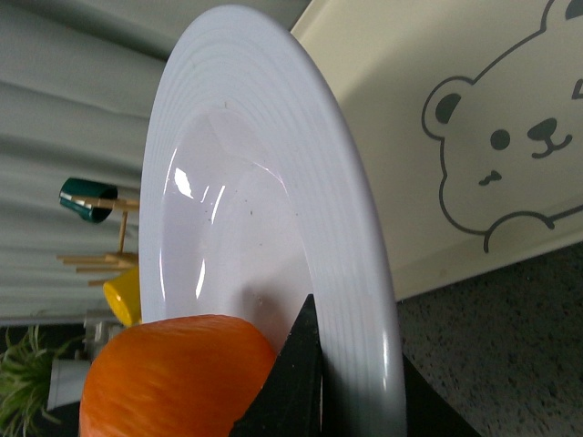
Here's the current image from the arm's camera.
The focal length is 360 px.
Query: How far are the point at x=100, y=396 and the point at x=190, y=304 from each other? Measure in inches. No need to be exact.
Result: 4 in
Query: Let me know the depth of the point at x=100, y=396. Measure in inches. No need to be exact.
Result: 4 in
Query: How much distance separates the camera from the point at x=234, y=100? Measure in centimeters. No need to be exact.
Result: 12 cm
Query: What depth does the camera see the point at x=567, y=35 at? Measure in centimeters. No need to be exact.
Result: 14 cm
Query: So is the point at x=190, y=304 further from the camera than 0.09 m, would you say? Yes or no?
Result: yes
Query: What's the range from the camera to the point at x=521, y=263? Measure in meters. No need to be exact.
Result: 0.15 m
